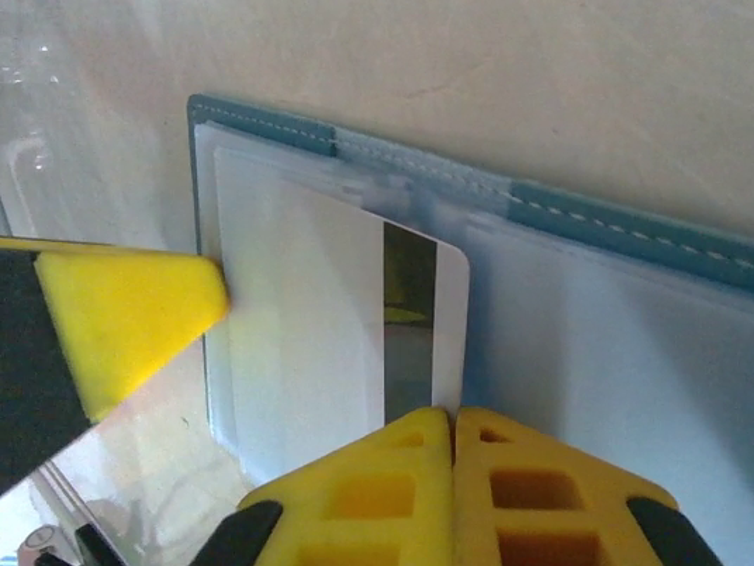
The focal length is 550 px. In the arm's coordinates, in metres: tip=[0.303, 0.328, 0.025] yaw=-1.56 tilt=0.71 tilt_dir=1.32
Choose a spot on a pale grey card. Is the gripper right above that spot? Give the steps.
Pale grey card: pixel (331, 302)
Where the gripper would land: (490, 411)
Error right in the picture ≈ -0.038 m
Error up in the picture ≈ 0.012 m
Picture right, in the arm's axes = (cos(yaw), sin(yaw)) = (cos(-1.56), sin(-1.56)) = (0.011, -1.000)
Picture up, in the arm's axes = (-sin(yaw), cos(yaw)) = (1.000, 0.011)
Move = error right × picture right + error up × picture up = -0.038 × (0.011, -1.000) + 0.012 × (1.000, 0.011) = (0.012, 0.038) m
New position = tip + move = (0.303, 0.328) + (0.012, 0.038) = (0.315, 0.366) m
Distance to move = √(0.012² + 0.038²) = 0.040 m
Lined up (within 0.02 m)? 0.040 ≥ 0.02, so no
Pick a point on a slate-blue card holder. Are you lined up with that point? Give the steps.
Slate-blue card holder: pixel (674, 244)
Where the gripper would land: (490, 411)
Error right in the picture ≈ 0.029 m
Error up in the picture ≈ 0.038 m
Picture right, in the arm's axes = (cos(yaw), sin(yaw)) = (cos(-1.56), sin(-1.56)) = (0.011, -1.000)
Picture up, in the arm's axes = (-sin(yaw), cos(yaw)) = (1.000, 0.011)
Move = error right × picture right + error up × picture up = 0.029 × (0.011, -1.000) + 0.038 × (1.000, 0.011) = (0.038, -0.029) m
New position = tip + move = (0.303, 0.328) + (0.038, -0.029) = (0.341, 0.299) m
Distance to move = √(0.038² + (-0.029)²) = 0.048 m
Lined up (within 0.02 m)? 0.048 ≥ 0.02, so no
